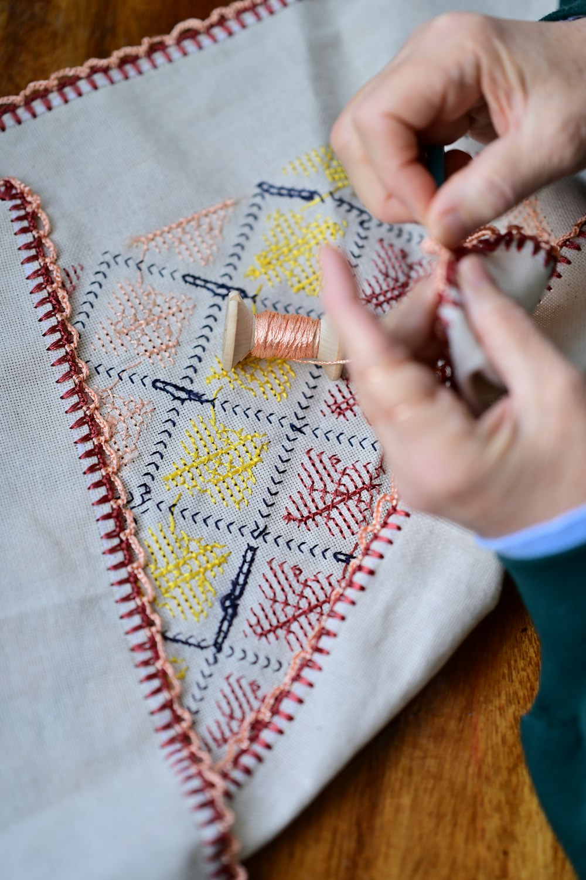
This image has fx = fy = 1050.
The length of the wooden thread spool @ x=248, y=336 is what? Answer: Somewhere around 4.5 cm.
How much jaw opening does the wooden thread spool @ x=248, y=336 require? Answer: The wooden thread spool @ x=248, y=336: about 2.6 cm.
